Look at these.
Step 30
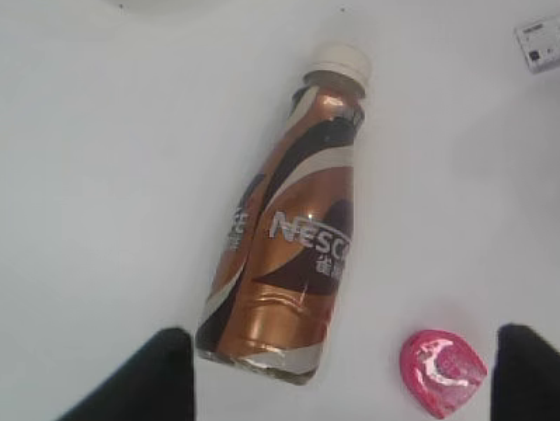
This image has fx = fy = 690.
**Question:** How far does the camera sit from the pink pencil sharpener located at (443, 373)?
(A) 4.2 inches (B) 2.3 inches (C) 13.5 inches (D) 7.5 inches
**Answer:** C

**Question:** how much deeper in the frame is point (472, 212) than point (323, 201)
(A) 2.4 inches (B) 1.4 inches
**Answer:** A

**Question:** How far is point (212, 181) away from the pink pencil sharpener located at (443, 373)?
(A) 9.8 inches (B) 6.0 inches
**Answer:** B

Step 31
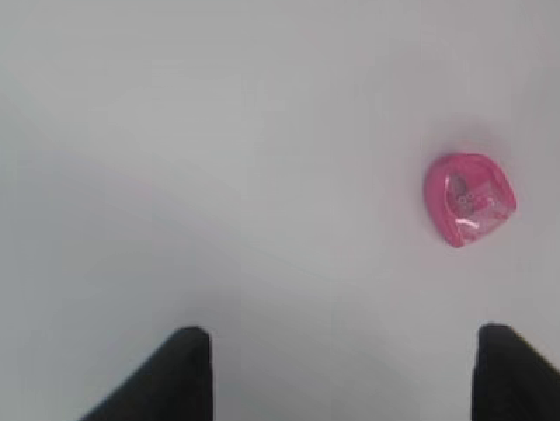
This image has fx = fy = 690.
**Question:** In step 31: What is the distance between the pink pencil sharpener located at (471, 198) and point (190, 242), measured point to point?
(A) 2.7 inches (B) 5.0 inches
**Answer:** B

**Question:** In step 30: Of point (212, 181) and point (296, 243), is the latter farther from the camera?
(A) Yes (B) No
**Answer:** B

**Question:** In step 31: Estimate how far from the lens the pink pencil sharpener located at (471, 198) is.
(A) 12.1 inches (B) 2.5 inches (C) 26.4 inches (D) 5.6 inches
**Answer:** A

